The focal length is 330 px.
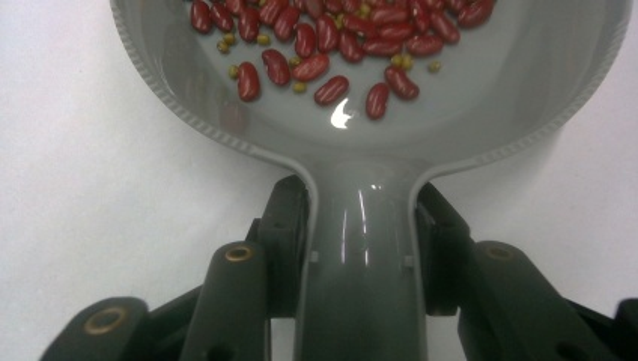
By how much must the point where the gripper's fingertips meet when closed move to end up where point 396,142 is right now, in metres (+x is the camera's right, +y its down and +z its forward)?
(0.015, -0.019, -0.011)

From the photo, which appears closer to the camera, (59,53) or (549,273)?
(549,273)

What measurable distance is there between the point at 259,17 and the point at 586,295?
159 mm

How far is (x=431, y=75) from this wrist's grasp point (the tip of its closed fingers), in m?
0.05

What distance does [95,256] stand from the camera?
111 mm

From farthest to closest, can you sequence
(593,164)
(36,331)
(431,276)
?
(593,164)
(36,331)
(431,276)

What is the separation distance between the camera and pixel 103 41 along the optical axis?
137mm

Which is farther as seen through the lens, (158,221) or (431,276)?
(158,221)

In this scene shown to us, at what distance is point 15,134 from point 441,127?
0.16 metres

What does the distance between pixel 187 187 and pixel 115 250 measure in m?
0.03

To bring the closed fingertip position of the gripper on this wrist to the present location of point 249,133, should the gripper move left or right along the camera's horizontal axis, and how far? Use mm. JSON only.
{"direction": "left", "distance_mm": 30}

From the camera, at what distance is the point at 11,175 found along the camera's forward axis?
11.9 cm

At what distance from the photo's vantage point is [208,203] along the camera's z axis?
0.384 ft

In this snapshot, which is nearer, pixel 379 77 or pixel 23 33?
pixel 379 77

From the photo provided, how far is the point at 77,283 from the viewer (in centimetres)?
10.9

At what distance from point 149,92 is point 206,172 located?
0.141 feet

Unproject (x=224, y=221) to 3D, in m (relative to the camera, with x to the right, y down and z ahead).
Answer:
(-0.033, 0.015, 0.115)

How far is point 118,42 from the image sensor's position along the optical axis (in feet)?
0.45

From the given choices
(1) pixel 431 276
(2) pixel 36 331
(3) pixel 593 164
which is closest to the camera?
(1) pixel 431 276

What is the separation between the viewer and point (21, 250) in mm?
112

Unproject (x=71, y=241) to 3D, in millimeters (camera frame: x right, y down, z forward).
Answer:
(-86, 21, 113)

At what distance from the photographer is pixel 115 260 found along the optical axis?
11.1 cm

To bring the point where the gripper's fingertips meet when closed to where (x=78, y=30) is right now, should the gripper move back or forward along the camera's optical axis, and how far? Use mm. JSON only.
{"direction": "forward", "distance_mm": 25}

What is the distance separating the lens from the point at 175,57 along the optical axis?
10.0 cm

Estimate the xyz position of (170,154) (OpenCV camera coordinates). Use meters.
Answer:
(-0.056, -0.010, 0.122)

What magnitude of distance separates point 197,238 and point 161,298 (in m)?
0.02

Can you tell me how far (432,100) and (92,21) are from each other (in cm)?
14.6
